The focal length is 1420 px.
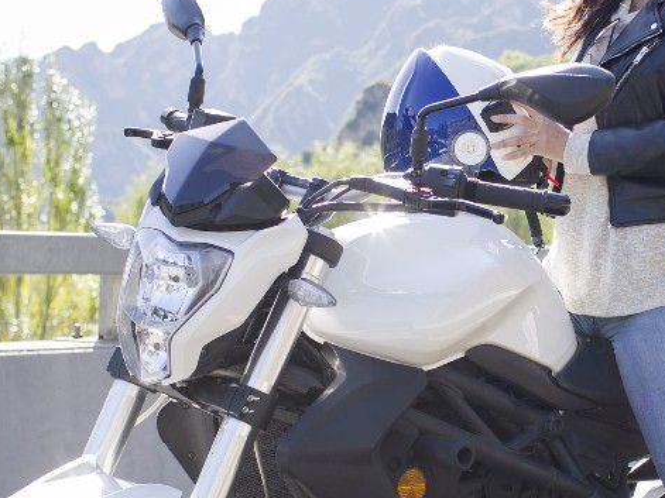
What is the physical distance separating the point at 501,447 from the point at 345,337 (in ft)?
1.34

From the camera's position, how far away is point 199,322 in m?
2.53

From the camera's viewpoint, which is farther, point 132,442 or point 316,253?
point 132,442

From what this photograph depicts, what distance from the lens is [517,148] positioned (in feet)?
9.73

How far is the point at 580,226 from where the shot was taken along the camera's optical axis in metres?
3.23

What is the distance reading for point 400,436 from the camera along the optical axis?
272 cm

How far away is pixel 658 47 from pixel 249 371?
1.18 meters

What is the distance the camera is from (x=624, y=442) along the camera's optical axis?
3111 millimetres

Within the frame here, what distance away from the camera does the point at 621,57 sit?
3134 mm

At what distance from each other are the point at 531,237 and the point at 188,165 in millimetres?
1395

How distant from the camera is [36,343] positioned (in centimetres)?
525

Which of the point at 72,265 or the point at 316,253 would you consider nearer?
the point at 316,253

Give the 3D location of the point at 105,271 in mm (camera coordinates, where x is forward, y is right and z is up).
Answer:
(5069, -781, -79)

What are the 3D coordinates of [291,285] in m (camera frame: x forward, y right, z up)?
(2.58, -0.07, -0.07)

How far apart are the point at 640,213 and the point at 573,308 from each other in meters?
0.28

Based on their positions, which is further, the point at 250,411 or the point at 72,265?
the point at 72,265

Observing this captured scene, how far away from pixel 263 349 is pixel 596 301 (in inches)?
35.1

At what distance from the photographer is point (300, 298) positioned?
8.45ft

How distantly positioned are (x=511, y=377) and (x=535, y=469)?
0.63ft

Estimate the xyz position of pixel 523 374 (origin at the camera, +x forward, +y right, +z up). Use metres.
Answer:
(2.91, 0.39, -0.26)

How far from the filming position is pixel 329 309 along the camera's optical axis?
270 cm
